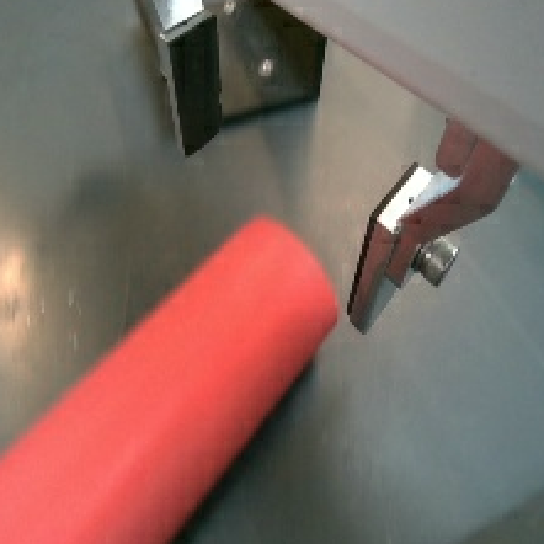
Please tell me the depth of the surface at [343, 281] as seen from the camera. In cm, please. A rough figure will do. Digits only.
19
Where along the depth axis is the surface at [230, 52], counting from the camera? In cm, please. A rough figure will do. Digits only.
28
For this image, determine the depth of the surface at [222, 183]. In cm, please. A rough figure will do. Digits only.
22
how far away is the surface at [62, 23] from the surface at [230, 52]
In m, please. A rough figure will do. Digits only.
0.15
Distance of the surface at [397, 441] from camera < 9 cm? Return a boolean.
False
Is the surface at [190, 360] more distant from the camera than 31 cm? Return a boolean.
False
